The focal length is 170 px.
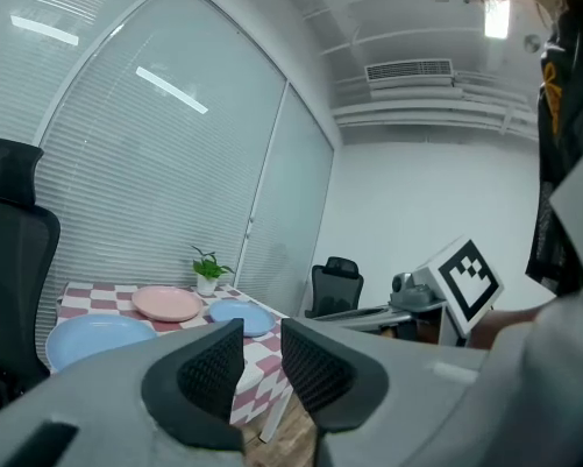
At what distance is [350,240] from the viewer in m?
1.924

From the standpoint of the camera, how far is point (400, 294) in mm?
179

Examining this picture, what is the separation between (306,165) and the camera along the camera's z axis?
160.8cm

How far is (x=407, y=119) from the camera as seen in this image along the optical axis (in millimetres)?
1623

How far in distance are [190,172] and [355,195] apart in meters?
1.799

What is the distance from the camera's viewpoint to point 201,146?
744 mm

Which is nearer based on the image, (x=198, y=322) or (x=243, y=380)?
(x=243, y=380)

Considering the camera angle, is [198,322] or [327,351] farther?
[198,322]

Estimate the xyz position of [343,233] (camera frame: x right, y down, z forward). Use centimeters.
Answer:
(58.7, 0.0, 196.6)

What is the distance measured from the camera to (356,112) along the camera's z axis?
72.29 inches

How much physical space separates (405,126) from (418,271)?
8.898 ft

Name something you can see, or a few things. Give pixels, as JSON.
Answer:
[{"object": "large blue plate", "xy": [99, 339]}]

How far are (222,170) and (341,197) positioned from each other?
154.0cm

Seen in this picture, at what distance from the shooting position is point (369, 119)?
1812 millimetres

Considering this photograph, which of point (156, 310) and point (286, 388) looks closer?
point (156, 310)

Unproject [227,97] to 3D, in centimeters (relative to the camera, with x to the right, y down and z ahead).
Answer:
(-33.2, -77.3, 79.7)

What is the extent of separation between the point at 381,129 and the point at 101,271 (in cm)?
300.3

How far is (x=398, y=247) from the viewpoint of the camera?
1.735 meters
